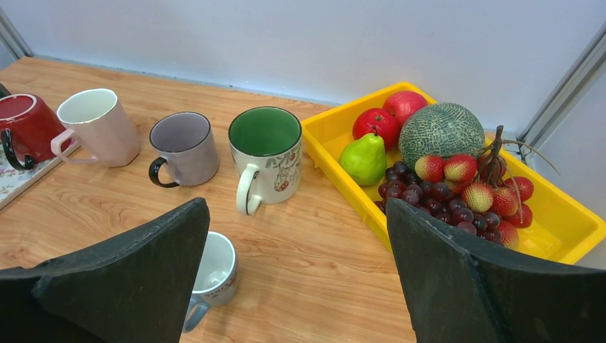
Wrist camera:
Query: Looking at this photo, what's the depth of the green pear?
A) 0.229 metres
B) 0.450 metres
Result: B)
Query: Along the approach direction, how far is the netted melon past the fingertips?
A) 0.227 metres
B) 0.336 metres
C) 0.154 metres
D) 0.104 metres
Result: A)
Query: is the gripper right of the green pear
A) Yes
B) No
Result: B)
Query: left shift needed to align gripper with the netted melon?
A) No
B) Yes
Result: A)
